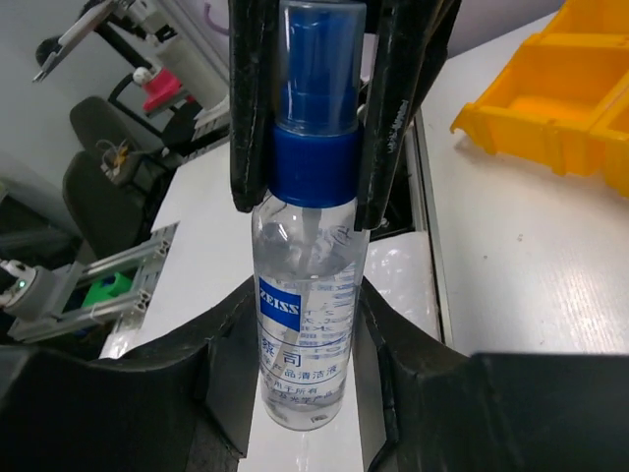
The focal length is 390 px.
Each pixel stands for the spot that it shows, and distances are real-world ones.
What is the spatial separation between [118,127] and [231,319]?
285.9 cm

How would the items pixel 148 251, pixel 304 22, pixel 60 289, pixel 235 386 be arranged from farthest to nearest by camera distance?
pixel 60 289 > pixel 148 251 > pixel 235 386 > pixel 304 22

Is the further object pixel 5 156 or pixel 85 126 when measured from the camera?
pixel 85 126

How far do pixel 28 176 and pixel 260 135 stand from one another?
270.4 cm

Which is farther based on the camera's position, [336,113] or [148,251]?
[148,251]

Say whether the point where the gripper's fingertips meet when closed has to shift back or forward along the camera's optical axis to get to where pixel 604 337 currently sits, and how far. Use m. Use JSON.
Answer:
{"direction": "forward", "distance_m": 0.164}

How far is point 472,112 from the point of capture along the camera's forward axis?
44.1cm

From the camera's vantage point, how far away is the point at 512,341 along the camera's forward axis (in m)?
0.348

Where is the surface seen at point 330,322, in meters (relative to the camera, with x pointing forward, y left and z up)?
(0.109, -0.002, -0.025)

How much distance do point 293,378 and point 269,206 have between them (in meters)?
0.058

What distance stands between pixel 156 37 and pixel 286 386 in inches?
41.87

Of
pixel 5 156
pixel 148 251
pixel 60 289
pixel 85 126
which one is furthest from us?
pixel 85 126

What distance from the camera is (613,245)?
0.350 m

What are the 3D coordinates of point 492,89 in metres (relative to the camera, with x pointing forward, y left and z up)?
(0.488, -0.217, 0.183)

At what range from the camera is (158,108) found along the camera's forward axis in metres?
1.397

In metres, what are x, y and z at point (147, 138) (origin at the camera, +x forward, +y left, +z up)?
(2.743, 1.254, 0.680)

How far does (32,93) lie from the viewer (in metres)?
2.264

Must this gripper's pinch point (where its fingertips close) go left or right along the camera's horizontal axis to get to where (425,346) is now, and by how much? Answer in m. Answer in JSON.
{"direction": "right", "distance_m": 0.027}

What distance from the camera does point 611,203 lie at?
373 millimetres

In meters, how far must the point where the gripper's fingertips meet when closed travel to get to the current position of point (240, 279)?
0.469

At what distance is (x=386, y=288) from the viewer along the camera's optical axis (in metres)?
0.446

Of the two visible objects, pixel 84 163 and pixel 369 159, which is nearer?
pixel 369 159

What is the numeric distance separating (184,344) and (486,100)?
0.510 meters

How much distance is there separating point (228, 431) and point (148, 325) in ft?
2.106

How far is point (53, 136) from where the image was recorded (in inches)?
92.18

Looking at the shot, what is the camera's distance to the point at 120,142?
2.562 metres

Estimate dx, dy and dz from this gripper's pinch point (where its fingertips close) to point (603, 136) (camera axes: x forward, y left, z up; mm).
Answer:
(181, -249, 103)
